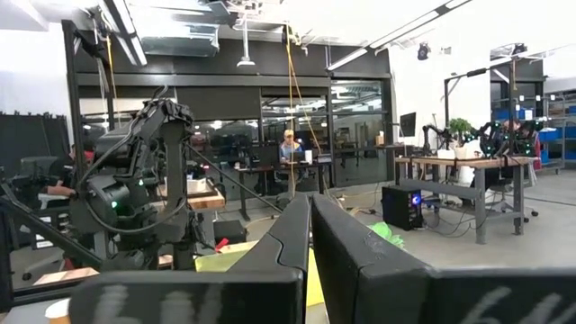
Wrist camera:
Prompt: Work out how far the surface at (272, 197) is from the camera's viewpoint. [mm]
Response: 4830

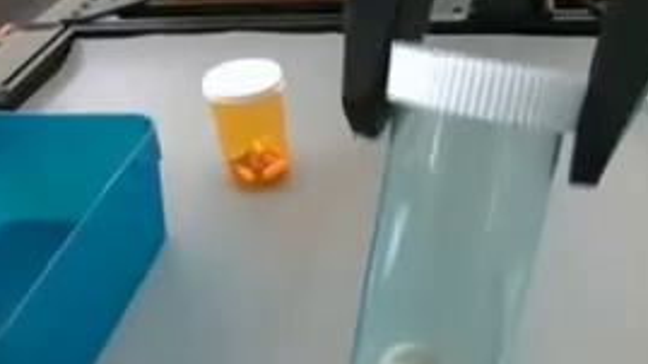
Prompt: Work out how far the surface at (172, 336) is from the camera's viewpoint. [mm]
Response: 373

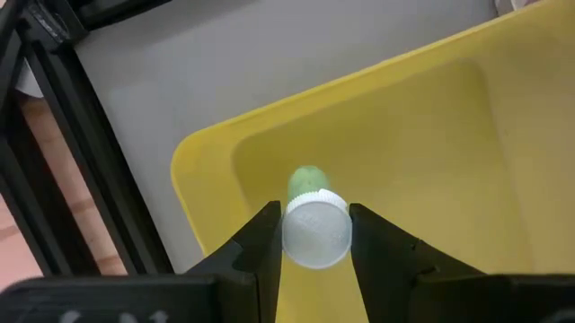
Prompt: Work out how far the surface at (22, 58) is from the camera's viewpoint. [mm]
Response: 173

